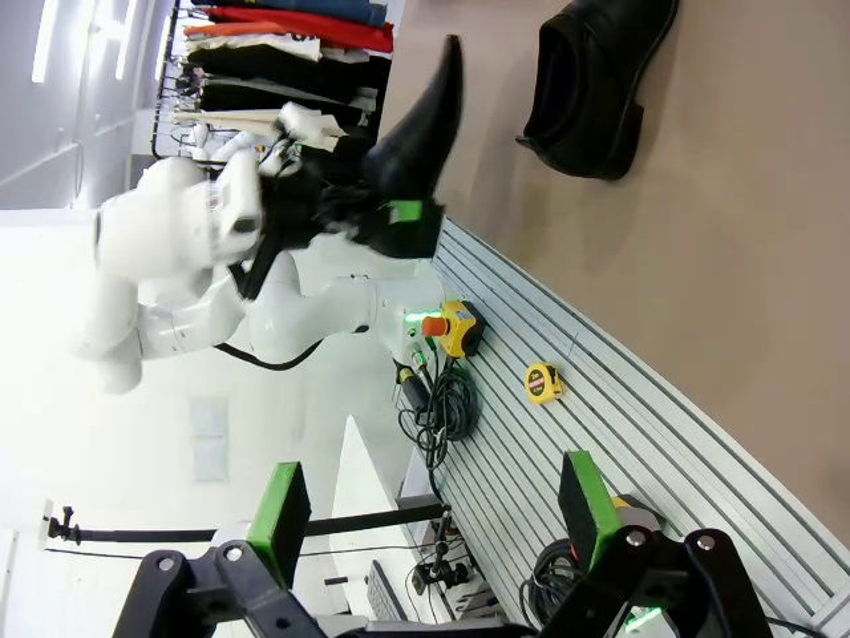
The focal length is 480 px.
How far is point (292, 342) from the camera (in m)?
0.841
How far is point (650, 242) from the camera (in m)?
0.372
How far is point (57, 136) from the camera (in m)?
2.924
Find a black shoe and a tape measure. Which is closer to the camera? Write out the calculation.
Black shoe: at (600, 43), depth ≈ 31.3 cm
Tape measure: at (545, 386), depth ≈ 67.6 cm
Comparison: 31.3 < 67.6
Closer to the camera: black shoe
